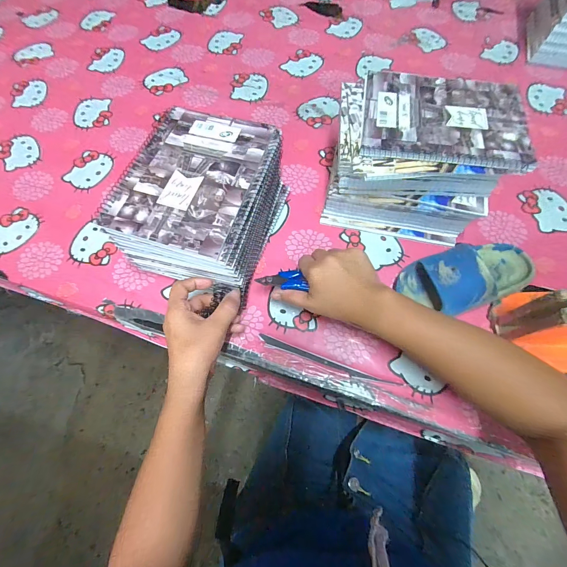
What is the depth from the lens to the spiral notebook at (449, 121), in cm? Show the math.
Opposite edges: (364, 111), (528, 130)
True size across the view ~ 20.7 cm
Size in the image = sqrt((528 - 364)**2 + (130 - 111)**2) = 165 px
Focal length ~ 290 px
Depth = focal length * true size / size in the image = 290 * 20.7 / 165 = 36.4 cm
